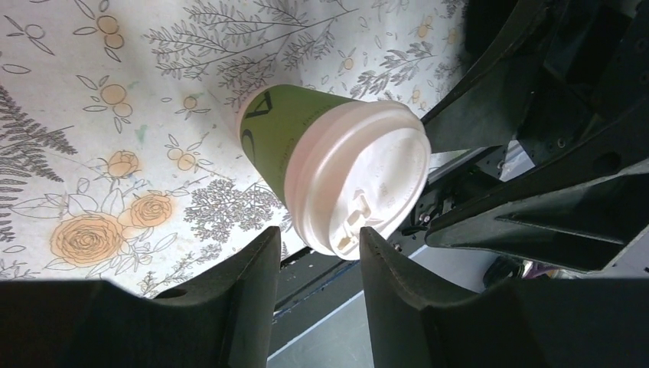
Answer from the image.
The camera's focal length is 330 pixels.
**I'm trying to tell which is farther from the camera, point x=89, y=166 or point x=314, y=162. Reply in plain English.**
Between point x=89, y=166 and point x=314, y=162, the greater distance from the camera belongs to point x=89, y=166.

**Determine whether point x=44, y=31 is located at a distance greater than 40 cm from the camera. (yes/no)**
No

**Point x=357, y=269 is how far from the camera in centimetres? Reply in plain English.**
The distance from the camera to point x=357, y=269 is 41.5 cm.

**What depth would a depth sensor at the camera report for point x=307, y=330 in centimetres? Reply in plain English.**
The image puts point x=307, y=330 at a depth of 41.2 cm.

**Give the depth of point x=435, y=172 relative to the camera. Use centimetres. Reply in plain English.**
Point x=435, y=172 lies at roughly 42.8 cm from the camera.

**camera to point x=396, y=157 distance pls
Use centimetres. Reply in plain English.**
Point x=396, y=157 sits 17.0 cm from the camera.

